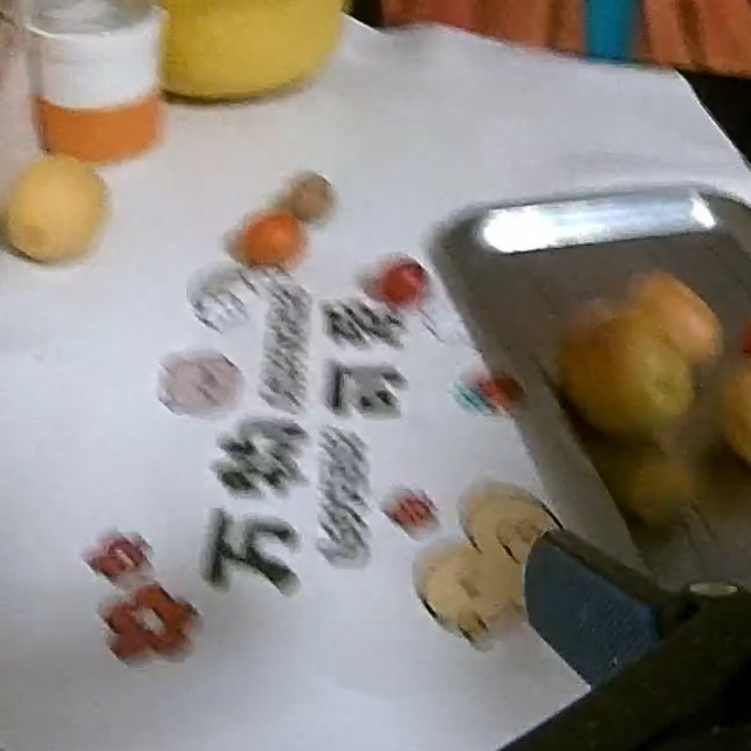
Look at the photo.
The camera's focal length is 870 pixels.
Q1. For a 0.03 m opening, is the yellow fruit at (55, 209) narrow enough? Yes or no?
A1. no

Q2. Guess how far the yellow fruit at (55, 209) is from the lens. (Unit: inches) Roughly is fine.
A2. The depth of the yellow fruit at (55, 209) is 17 in.

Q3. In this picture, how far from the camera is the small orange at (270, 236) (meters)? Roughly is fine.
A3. Relative to the camera, the small orange at (270, 236) sits at a depth of 0.45 m.

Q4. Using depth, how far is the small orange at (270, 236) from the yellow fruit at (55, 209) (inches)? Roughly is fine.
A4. Straight-line distance, the small orange at (270, 236) to the yellow fruit at (55, 209): 4 in.

